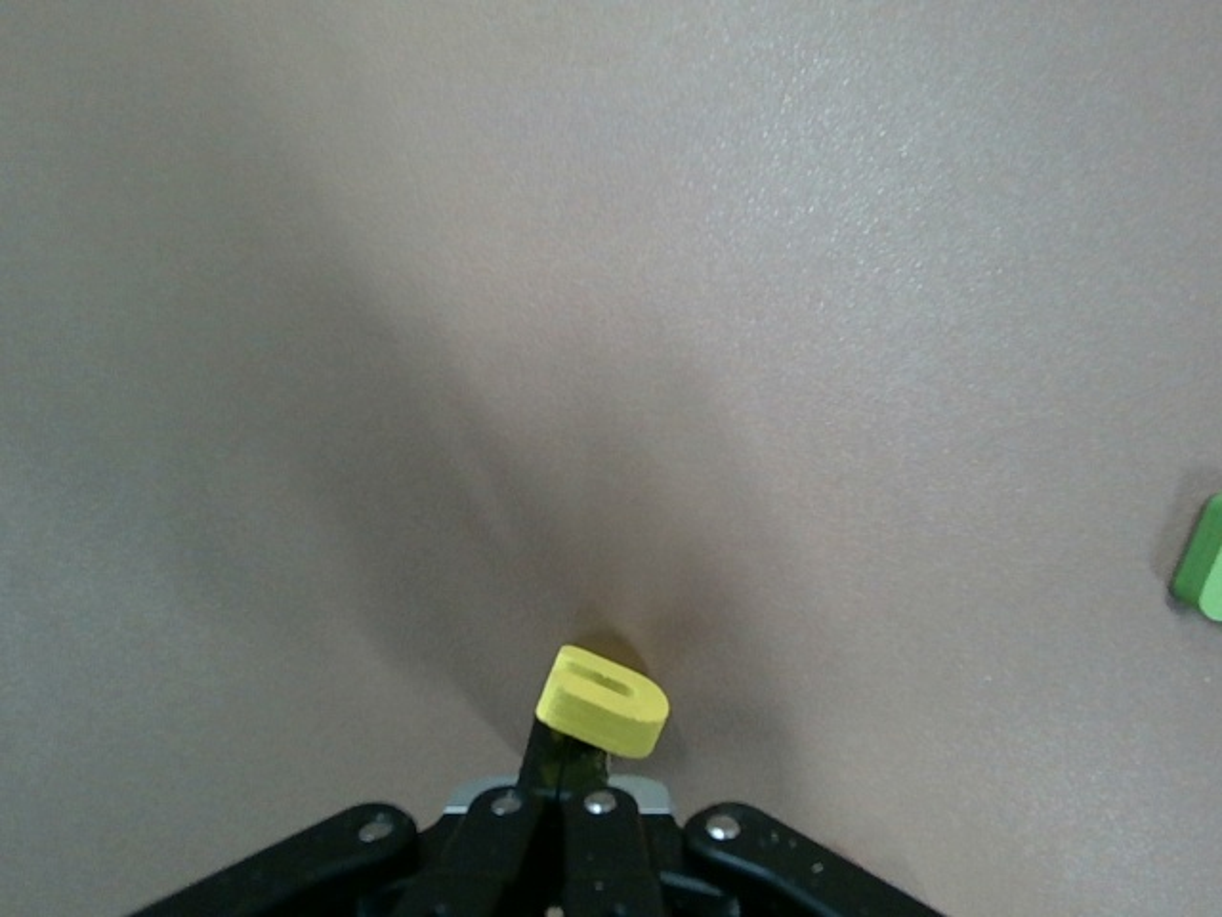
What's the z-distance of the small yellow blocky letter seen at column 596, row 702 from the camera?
~5.2 inches
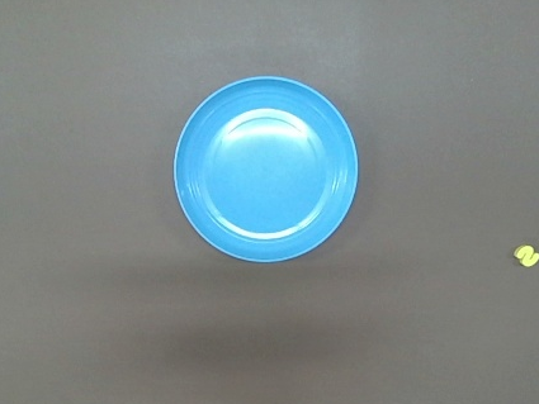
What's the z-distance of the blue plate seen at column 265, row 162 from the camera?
~21.4 inches
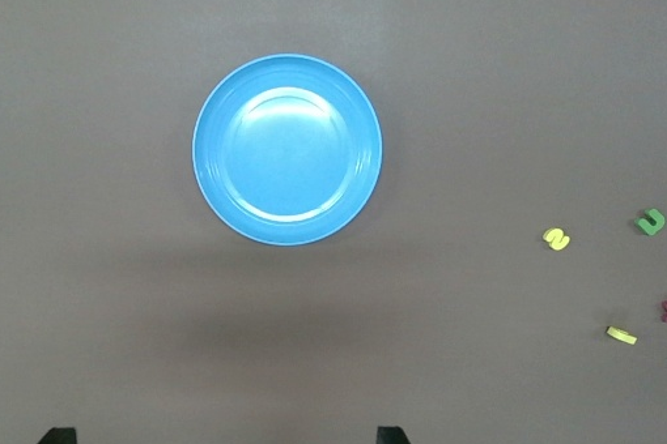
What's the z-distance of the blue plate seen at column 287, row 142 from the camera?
~21.4 inches
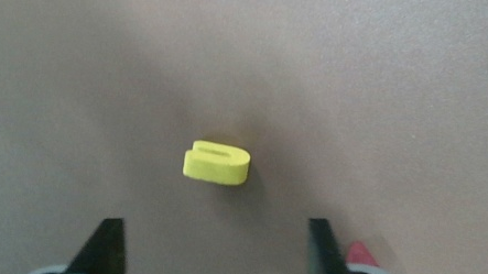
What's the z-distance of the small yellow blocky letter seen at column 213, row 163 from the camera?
~6.1 inches
